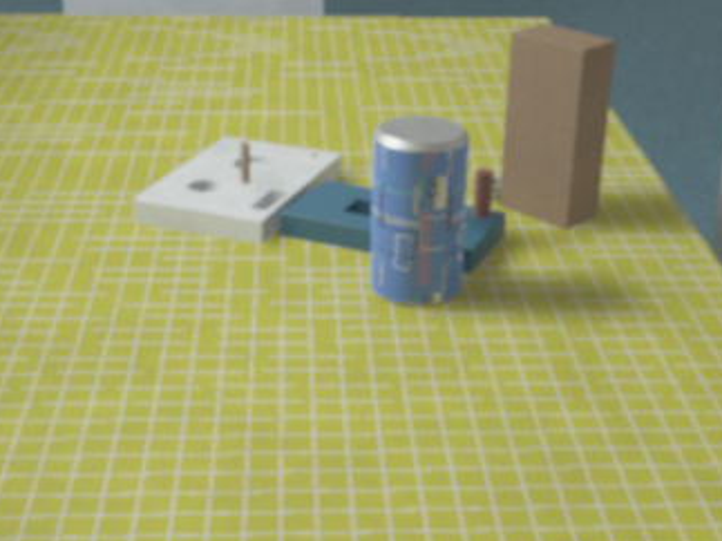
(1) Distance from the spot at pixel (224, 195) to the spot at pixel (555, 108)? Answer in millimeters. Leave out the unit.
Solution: 272
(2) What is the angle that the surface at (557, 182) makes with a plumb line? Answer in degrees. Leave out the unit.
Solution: 0
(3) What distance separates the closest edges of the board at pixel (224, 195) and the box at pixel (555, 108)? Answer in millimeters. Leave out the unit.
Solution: 149
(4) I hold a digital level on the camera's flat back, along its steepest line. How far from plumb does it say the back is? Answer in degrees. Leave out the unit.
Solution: 25
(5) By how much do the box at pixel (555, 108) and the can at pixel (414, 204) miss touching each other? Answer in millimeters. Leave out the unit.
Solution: 136
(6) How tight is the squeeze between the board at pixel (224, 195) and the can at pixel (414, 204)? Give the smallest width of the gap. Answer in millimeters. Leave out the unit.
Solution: 107
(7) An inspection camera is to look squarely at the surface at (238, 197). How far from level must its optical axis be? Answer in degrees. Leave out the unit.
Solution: 90
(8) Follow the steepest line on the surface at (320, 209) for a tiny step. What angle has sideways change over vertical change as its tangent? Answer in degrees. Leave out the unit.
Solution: 88
